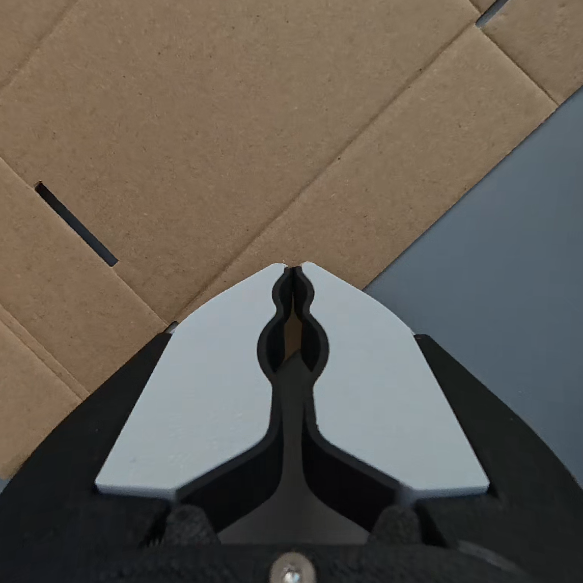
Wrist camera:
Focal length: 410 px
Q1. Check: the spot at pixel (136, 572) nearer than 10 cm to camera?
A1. Yes.

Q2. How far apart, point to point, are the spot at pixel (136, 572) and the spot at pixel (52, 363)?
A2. 13.4 cm.

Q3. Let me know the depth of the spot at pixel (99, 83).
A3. 15.4 cm.

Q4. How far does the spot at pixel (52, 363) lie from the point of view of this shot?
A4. 16.2 cm.

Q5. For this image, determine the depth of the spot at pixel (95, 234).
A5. 15.7 cm.

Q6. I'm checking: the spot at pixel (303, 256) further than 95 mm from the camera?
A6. Yes.

